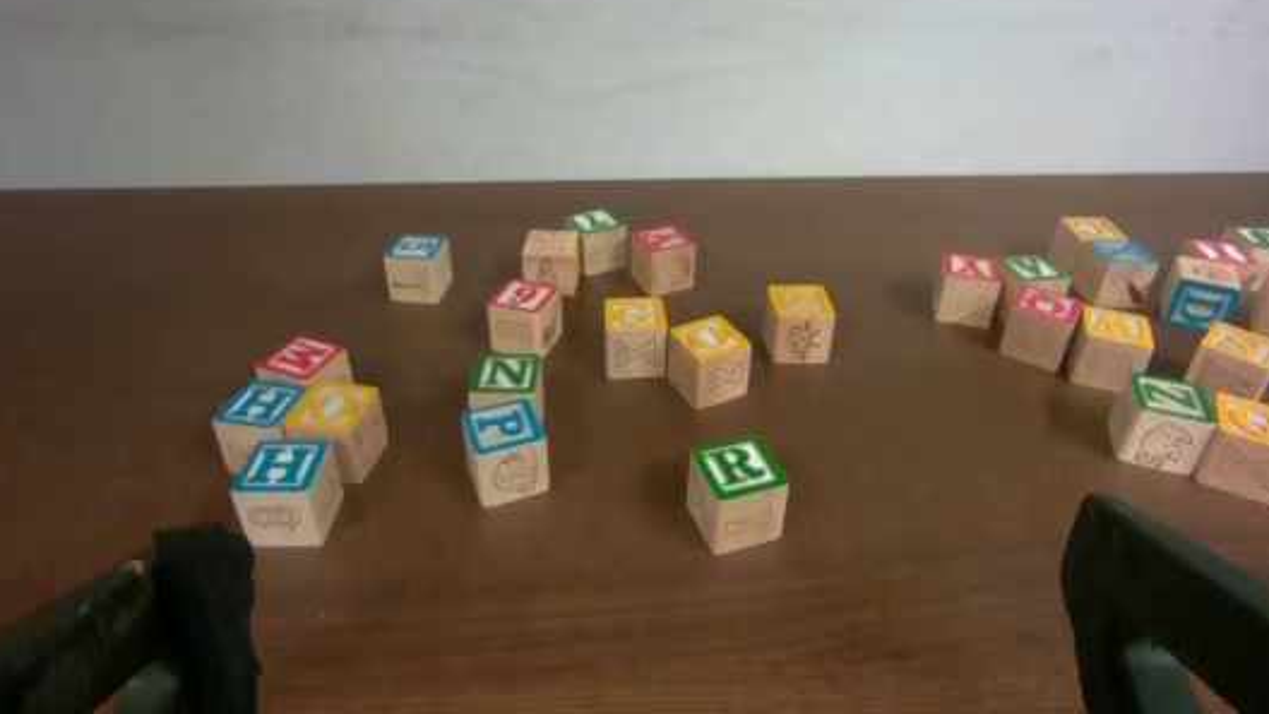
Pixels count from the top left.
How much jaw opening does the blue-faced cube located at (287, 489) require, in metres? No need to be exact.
That'd be about 0.04 metres.
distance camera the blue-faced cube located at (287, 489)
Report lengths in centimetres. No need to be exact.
Estimated at 29 centimetres.
